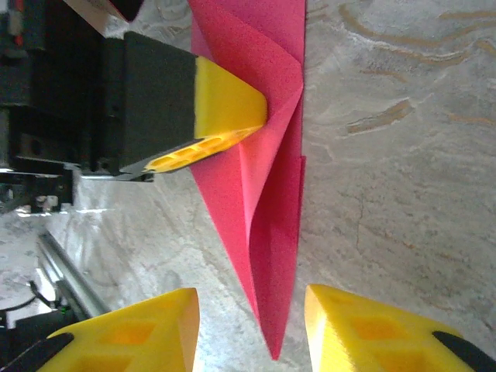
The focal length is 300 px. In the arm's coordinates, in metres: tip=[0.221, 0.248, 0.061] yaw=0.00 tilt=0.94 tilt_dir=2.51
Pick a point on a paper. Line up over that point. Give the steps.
Paper: pixel (250, 185)
Spot straight below the gripper: (335, 275)
Gap right in the picture ≈ -0.041 m
Gap up in the picture ≈ 0.039 m
Picture right, in the arm's axes = (cos(yaw), sin(yaw)) = (cos(0.00), sin(0.00)) = (1.000, 0.000)
Picture up, in the arm's axes = (-sin(yaw), cos(yaw)) = (0.000, 1.000)
Move = gap right · picture right + gap up · picture up = -0.041 · (1.000, 0.000) + 0.039 · (0.000, 1.000) = (-0.041, 0.039) m
Goal = tip + move = (0.221, 0.248) + (-0.041, 0.039) = (0.180, 0.287) m
Distance to move = √((-0.041)² + 0.039²) = 0.057 m
Already lined up (within 0.02 m)? 0.057 ≥ 0.02, so no
